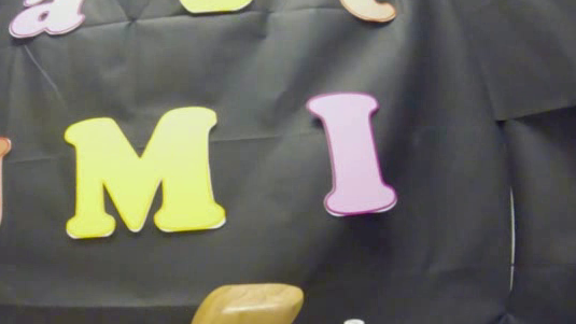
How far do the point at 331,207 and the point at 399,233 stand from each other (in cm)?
18.2

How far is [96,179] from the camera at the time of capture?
2.176ft

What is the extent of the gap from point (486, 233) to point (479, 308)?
0.713ft

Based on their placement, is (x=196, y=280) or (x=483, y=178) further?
(x=483, y=178)

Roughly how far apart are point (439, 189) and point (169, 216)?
0.625 metres

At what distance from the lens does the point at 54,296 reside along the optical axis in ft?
1.870

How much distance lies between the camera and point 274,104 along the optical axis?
773 millimetres

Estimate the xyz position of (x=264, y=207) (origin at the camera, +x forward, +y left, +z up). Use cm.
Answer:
(71.2, 4.8, -10.5)

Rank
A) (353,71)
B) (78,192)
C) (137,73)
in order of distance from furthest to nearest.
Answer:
(353,71)
(137,73)
(78,192)

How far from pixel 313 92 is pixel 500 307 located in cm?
78.8

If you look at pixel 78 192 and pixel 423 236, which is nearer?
pixel 78 192

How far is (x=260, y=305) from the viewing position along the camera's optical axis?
8.7cm

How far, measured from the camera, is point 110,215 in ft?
2.142

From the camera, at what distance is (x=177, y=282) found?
64.3 cm

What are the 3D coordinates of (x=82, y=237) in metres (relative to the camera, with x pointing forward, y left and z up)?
(0.624, 0.431, -0.170)

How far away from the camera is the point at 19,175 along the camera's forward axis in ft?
2.021

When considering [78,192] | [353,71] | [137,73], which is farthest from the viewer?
[353,71]

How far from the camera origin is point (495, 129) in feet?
2.722

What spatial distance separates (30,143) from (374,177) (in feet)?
2.563

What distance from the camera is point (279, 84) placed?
78.5cm

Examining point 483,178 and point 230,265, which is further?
point 483,178

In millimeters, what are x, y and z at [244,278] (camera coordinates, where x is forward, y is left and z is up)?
(670, 83, -268)

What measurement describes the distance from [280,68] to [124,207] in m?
0.501
